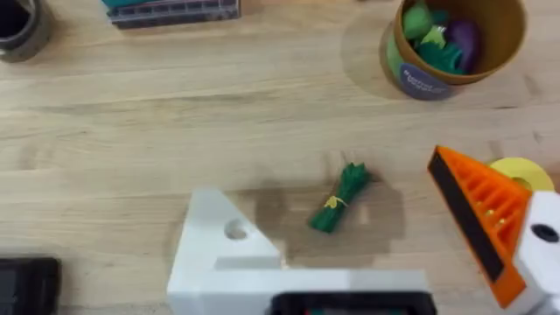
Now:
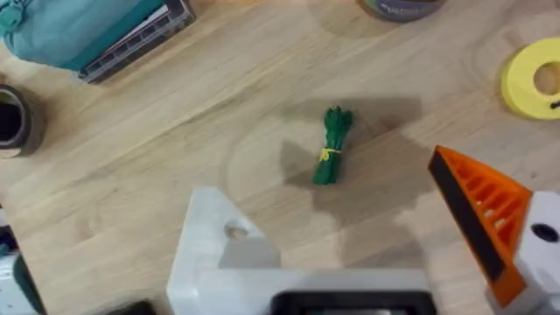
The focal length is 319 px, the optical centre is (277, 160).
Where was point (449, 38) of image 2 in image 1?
[446, 126]
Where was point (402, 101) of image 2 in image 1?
[390, 162]
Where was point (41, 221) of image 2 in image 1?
out of view
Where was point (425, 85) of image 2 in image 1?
[414, 156]
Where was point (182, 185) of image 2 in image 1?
[156, 154]
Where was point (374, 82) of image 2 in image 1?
[372, 136]
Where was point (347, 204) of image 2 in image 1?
[308, 234]
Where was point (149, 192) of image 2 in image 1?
[118, 147]
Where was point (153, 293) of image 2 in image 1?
[68, 254]
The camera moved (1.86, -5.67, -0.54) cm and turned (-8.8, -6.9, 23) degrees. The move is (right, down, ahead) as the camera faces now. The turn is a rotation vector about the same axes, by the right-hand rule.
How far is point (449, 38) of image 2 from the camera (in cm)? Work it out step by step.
In image 1: (446, 126)
Lens distortion: small
With the camera's turn undone = (446, 126) rotated by (8.8, 6.9, -23) degrees = (466, -8)
Parallax in y = -8 - 38 = -46 px
Pixels from centre = -8 - 160 = -168 px
Depth = (focal length × move down - pixels from centre × move ahead) / parallax = (319 × (-5.67) - (-168) × (-0.54)) / (-46) = (-1808.73 - 90.72) / (-46) = -1899.45 / (-46) = 41.3 cm
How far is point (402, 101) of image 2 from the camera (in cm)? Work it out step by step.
In image 1: (390, 162)
Lens distortion: small
With the camera's turn undone = (390, 162) rotated by (8.8, 6.9, -23) degrees = (418, 57)
Parallax in y = 57 - 101 = -44 px
Pixels from centre = 57 - 160 = -103 px
Depth = (focal length × move down - pixels from centre × move ahead) / parallax = (319 × (-5.67) - (-103) × (-0.54)) / (-44) = (-1808.73 - 55.62) / (-44) = -1864.35 / (-44) = 42.4 cm
